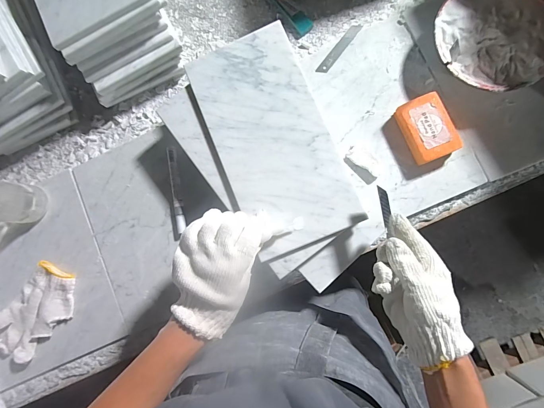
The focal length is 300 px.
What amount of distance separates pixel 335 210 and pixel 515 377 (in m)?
1.095

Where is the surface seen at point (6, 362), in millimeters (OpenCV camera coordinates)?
(-453, 271, 505)

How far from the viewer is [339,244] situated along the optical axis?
16.14 inches

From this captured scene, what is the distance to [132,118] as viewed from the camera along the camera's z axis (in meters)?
0.529

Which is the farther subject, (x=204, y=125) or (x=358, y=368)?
(x=204, y=125)

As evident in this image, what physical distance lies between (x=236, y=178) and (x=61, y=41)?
0.305m

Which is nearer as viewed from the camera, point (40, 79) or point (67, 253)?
point (40, 79)

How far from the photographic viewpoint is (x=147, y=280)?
484mm

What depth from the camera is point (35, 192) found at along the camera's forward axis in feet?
1.666

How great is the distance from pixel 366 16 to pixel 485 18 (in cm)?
17.3

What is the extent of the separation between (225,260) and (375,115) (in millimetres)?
334

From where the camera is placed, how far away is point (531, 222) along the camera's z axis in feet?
3.818

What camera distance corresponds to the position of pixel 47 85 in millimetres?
472

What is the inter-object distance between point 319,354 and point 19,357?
0.500 metres

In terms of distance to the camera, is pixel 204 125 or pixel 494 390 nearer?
pixel 204 125

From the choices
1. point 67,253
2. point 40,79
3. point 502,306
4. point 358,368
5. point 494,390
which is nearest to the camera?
point 358,368

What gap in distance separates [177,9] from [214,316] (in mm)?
542

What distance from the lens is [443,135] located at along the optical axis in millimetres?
426

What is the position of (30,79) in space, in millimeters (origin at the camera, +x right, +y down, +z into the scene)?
(-358, -184, 438)

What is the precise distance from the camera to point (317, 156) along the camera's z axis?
15.58 inches

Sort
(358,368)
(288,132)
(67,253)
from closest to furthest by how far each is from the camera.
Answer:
(358,368) → (288,132) → (67,253)

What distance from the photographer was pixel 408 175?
0.458 metres

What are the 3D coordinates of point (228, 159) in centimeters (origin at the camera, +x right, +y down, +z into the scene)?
(-6.0, -6.2, 40.9)
